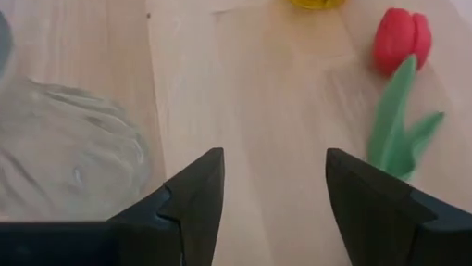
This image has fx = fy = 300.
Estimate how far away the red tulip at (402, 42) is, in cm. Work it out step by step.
True size ≈ 3.6 cm
Endpoints: (396, 68), (410, 13)
Size in pixels = √((410 - 396)² + (68 - 13)²) = 57 px
Depth = focal length · true size / size in pixels = 300 · 3.6 / 57 = 18.9 cm
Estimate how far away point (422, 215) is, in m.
0.062
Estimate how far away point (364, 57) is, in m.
0.209
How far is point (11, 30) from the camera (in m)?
0.207
